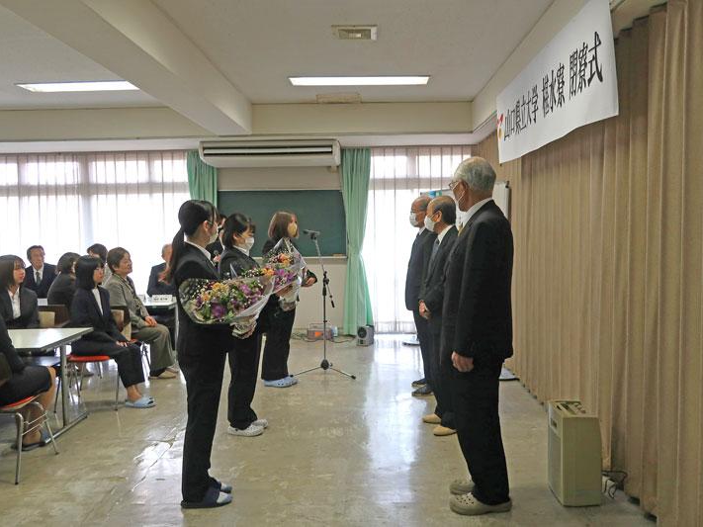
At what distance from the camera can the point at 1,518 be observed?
277cm

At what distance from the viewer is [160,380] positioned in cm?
543

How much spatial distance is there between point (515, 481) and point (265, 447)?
1570 millimetres

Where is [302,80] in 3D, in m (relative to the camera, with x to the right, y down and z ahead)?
(-0.50, -1.84, 5.59)

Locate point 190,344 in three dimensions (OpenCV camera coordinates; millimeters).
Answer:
(-759, 382, 2637)

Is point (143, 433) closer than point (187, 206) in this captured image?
No

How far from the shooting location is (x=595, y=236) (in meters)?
3.16

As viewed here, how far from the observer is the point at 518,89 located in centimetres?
415

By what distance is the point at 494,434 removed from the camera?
2.56 m

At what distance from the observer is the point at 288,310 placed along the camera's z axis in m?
4.63

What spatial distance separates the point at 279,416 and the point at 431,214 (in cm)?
189

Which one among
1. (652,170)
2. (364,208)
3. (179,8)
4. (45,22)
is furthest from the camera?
(364,208)

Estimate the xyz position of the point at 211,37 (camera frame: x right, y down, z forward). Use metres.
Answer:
(-1.07, -1.73, 4.27)

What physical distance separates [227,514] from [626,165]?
266 centimetres

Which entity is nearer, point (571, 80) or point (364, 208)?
point (571, 80)

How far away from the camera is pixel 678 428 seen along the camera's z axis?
2.23 meters

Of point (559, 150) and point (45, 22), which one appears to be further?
point (559, 150)

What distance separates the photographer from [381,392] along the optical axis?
15.8 feet

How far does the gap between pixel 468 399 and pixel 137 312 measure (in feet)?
12.6

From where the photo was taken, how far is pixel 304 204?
303 inches

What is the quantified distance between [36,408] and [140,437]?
2.26ft

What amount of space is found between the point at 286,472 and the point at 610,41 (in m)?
2.84

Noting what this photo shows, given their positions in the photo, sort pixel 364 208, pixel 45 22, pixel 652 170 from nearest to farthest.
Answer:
pixel 652 170 < pixel 45 22 < pixel 364 208
